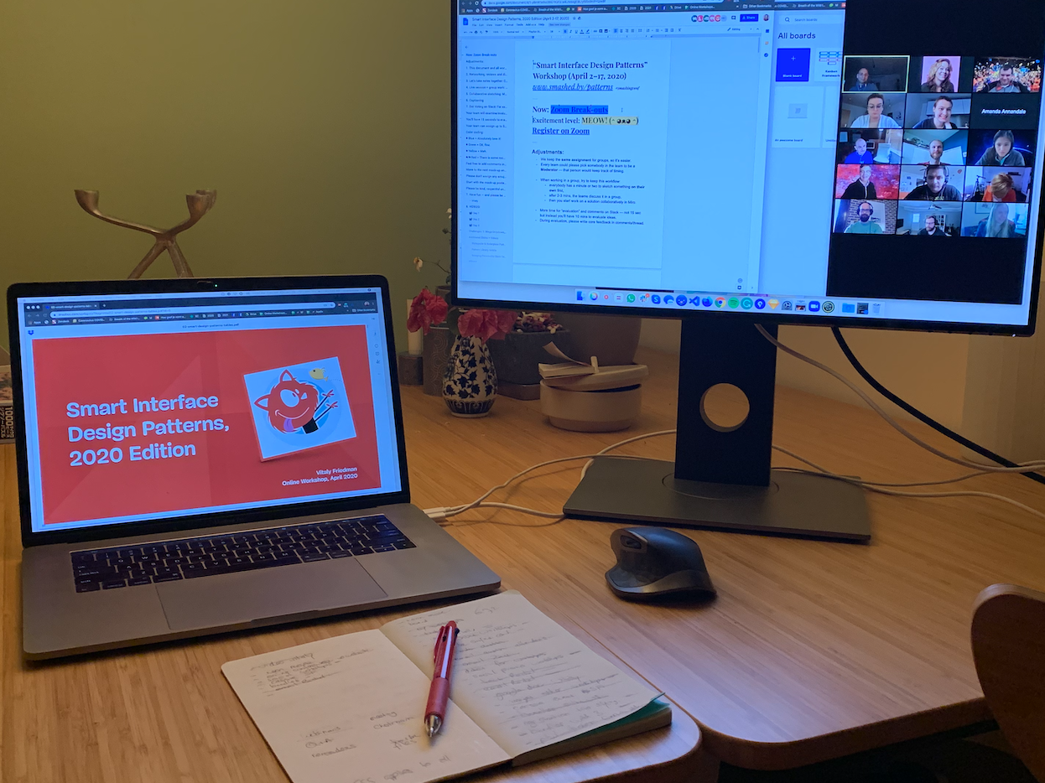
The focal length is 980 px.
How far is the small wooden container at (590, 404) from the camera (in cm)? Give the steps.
Edges: (541, 408), (640, 408)
Actual span across the line of sight ≈ 14.0 cm
Span in the image = 640 − 541 = 99 px
Depth = focal length × actual span ÷ span in the image = 980 × 14.0 ÷ 99 = 138.6 cm
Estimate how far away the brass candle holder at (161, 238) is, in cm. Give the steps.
Edges: (76, 199), (216, 199)
Actual span across the line of sight ≈ 22.0 cm
Span in the image = 216 − 76 = 140 px
Depth = focal length × actual span ÷ span in the image = 980 × 22.0 ÷ 140 = 154.0 cm
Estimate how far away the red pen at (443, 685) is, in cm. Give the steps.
Edges: (449, 620), (432, 735)
Actual span across the line of sight ≈ 7.7 cm
Span in the image = √((449 − 432)² + (735 − 620)²) = 116 px
Depth = focal length × actual span ÷ span in the image = 980 × 7.7 ÷ 116 = 65.1 cm
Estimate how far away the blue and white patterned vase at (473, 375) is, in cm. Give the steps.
Edges: (471, 336), (470, 416)
Actual span across the line of sight ≈ 12.0 cm
Span in the image = √((471 − 470)² + (416 − 336)²) = 80 px
Depth = focal length × actual span ÷ span in the image = 980 × 12.0 ÷ 80 = 147.0 cm
